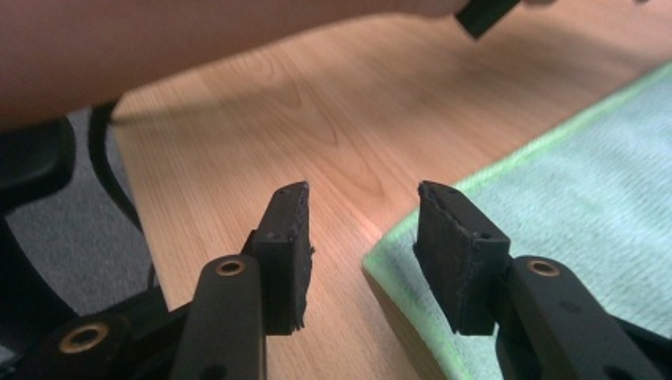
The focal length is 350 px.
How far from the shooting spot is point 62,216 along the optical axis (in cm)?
101.4

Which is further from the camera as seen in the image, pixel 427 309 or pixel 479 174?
pixel 479 174

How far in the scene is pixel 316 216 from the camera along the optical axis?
0.501 feet

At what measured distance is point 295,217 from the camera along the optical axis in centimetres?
8.4

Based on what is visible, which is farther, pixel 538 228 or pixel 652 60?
pixel 652 60

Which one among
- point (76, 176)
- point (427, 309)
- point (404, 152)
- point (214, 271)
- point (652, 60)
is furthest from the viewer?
point (76, 176)

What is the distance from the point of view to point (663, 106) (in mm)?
171

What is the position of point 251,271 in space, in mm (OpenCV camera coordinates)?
(-17, 16, 68)

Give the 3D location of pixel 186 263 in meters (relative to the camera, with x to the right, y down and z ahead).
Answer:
(-0.063, 0.031, 0.146)

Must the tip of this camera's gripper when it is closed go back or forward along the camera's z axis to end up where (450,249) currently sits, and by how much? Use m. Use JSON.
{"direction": "back", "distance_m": 0.032}

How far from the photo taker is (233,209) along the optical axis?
6.31 inches

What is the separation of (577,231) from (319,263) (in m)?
0.103

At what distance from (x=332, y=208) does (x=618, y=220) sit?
116mm

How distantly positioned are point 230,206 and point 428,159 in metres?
0.097

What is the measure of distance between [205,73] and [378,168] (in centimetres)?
14.6

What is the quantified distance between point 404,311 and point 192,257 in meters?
0.090

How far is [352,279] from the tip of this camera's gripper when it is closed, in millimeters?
35

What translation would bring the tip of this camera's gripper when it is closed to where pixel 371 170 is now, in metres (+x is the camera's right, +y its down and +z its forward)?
(0.009, -0.016, 0.054)

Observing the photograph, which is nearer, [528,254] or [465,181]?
[528,254]

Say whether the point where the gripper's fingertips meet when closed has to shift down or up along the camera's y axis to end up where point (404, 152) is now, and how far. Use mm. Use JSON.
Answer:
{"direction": "up", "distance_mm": 25}

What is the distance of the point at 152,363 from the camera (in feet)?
0.195

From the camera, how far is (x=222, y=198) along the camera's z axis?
0.541ft

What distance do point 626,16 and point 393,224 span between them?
8.72 inches

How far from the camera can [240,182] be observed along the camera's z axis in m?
0.170

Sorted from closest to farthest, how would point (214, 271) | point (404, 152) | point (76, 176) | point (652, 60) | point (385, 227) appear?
point (214, 271), point (385, 227), point (404, 152), point (652, 60), point (76, 176)

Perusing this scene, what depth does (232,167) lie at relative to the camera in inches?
6.97

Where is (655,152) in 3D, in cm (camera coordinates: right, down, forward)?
(14.4, -1.7, 15.4)
